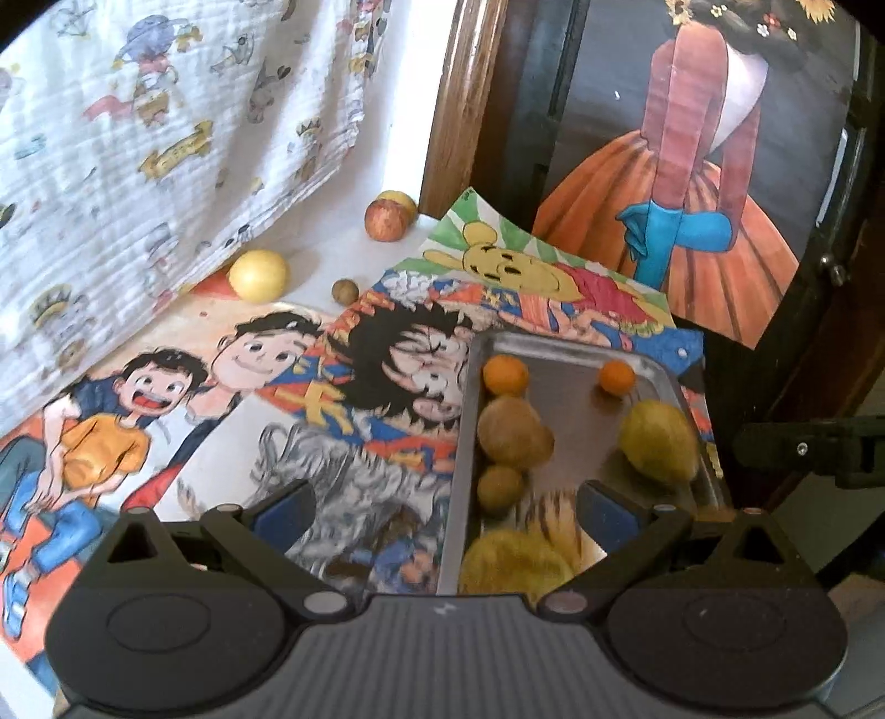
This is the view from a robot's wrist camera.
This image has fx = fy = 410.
To move the pale yellow ball at (259, 275) off the picture by the shortest route, should it be slid right or left?
left
Would the blurred yellow fruit at (515, 559) need a longer hook than the reddish apple at (386, 220) to pull it in to the camera?
no
If someone said the blurred yellow fruit at (515, 559) is to the right of the pale yellow ball at (259, 275) in this photo, would they be right?
yes
Suppose the small brown fruit at (499, 485) were placed in the reddish apple at (386, 220)'s spot. Would it appear smaller in the camera image than it does now?
yes
If a photographer sorted just the small brown fruit at (499, 485) and the pale yellow ball at (259, 275) into near and far layers, would the pale yellow ball at (259, 275) go in the background or the foreground?
the background
